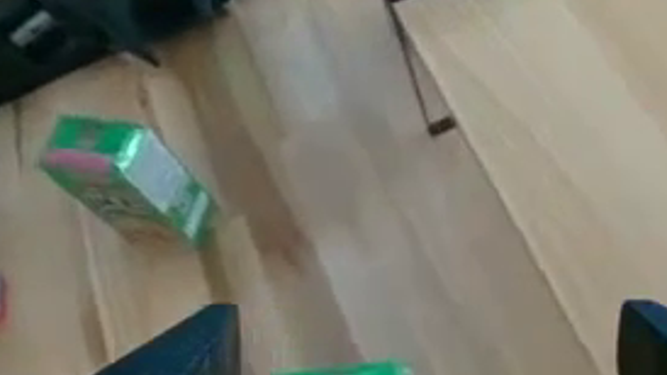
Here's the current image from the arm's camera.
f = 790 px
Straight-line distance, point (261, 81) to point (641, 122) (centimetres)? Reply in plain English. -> It comes to 35.9 cm.
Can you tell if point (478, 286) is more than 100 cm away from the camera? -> No
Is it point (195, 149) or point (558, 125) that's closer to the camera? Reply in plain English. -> The nearer one is point (558, 125).
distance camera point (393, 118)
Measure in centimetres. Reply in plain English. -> Roughly 62.8 cm from the viewpoint.
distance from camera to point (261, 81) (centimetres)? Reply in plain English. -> 68.2 cm, roughly.
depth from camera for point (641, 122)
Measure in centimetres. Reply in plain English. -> Around 40.6 cm.
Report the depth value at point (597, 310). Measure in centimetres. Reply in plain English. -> Estimated at 36.7 cm.
